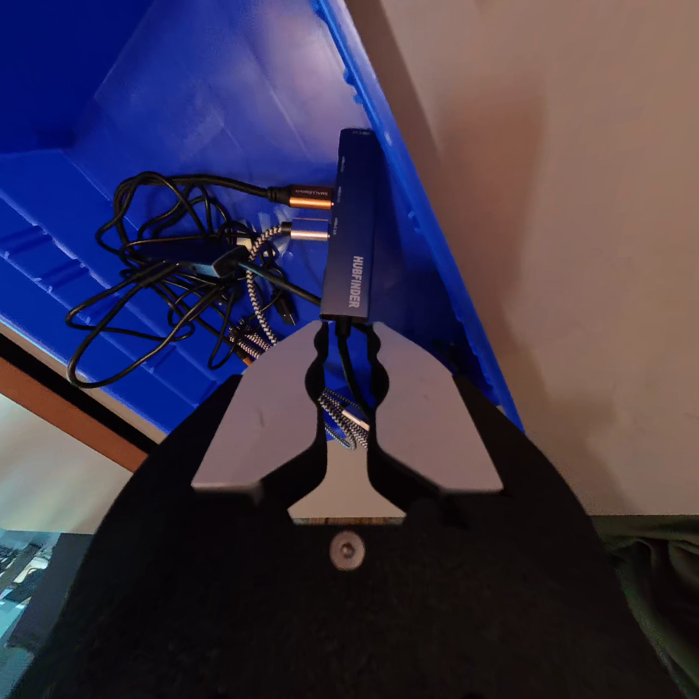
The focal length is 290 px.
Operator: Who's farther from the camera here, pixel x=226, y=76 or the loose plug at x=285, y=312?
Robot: It's the loose plug at x=285, y=312.
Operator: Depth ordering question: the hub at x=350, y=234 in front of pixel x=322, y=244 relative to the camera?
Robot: Yes
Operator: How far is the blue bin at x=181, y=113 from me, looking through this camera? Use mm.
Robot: Somewhere near 167mm.
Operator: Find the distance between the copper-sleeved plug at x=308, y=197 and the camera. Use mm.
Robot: I'd say 149mm.
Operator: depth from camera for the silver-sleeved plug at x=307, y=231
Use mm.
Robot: I'd say 146mm.
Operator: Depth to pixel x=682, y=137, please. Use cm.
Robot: Somewhere near 13.9cm.
